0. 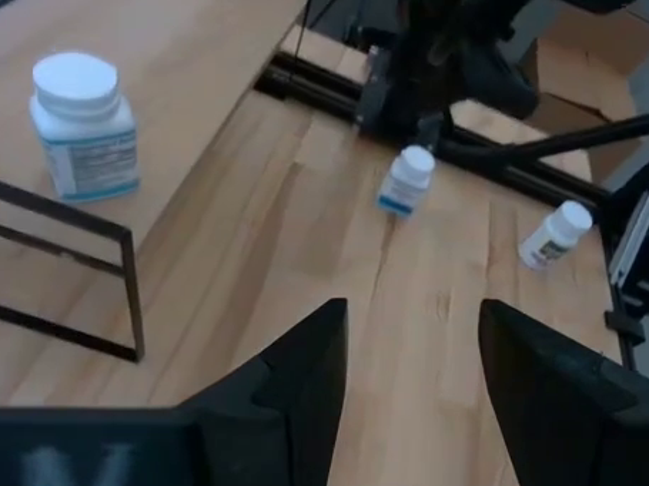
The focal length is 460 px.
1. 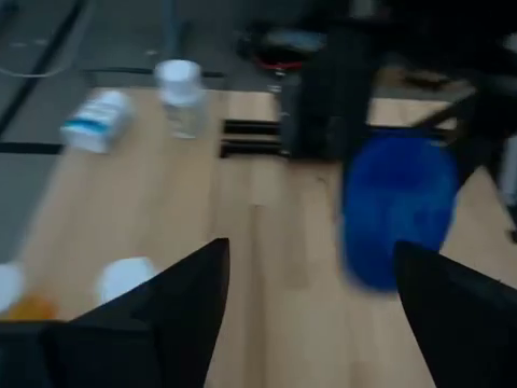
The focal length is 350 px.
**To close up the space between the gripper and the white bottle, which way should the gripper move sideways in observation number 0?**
Left.

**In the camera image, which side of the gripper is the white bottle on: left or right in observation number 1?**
Left.

